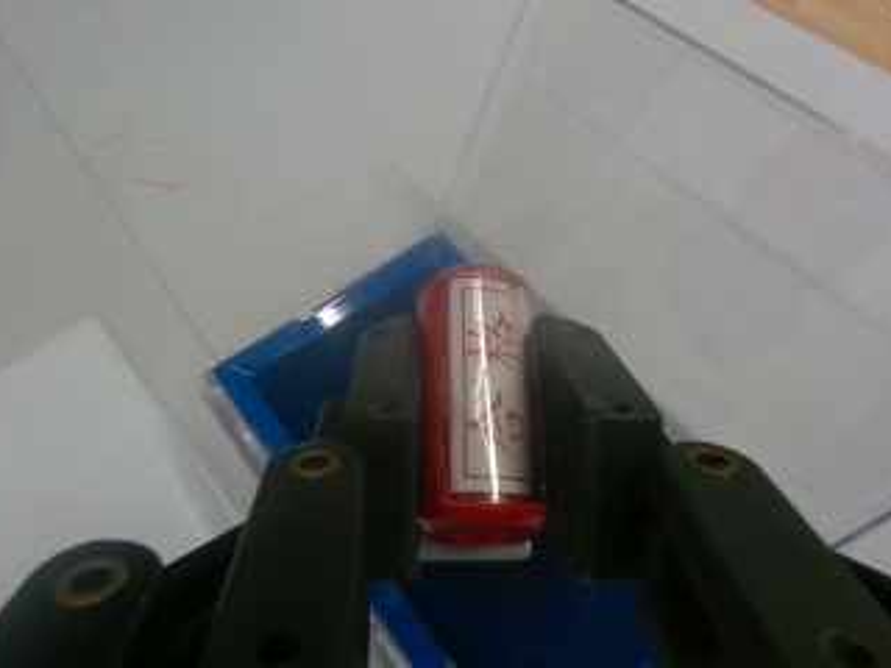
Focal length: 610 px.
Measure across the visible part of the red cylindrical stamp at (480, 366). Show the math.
Real span ≈ 4.5 cm
Edge pixels: (479, 265), (483, 543)
Span in pixels = sqrt((483 - 479)^2 + (543 - 265)^2) = 278 px
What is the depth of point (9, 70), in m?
0.27
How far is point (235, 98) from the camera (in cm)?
25.9
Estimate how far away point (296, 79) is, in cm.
26.5
